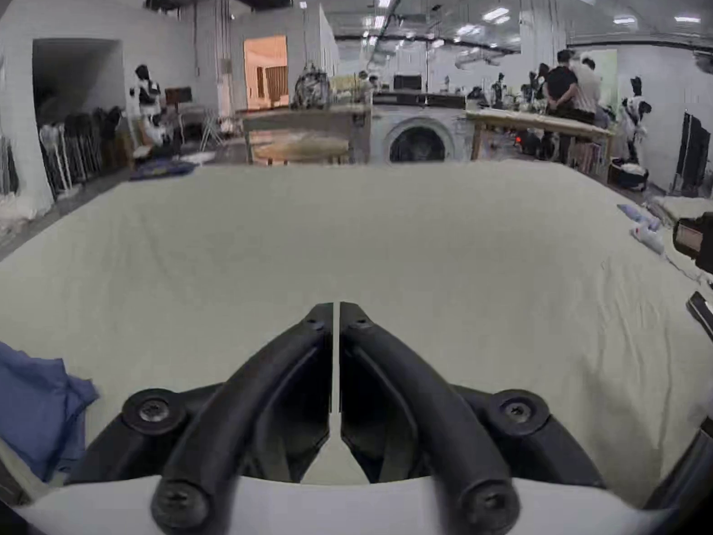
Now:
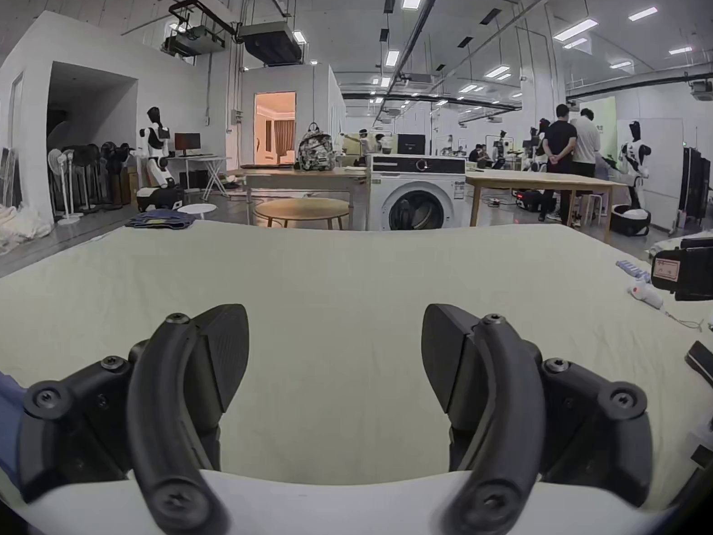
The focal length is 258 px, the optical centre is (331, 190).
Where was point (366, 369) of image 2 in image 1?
[386, 292]
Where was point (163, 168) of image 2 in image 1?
[156, 125]
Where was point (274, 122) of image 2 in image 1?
[266, 69]
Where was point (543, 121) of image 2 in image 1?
[543, 66]
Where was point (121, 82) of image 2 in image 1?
[105, 46]
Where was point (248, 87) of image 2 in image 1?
[236, 35]
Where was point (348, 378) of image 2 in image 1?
[370, 302]
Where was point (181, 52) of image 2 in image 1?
[165, 7]
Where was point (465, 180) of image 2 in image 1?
[466, 117]
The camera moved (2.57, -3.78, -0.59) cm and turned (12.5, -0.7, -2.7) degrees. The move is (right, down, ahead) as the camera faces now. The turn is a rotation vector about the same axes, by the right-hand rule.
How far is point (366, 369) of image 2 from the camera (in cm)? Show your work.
Match in image 1: (386, 292)
Lens distortion: too large to triangulate
Depth by eye ≈ 32.5 cm
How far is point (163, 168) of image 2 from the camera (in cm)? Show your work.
Match in image 1: (156, 125)
Lens distortion: too large to triangulate
Depth by eye ≈ 331.6 cm
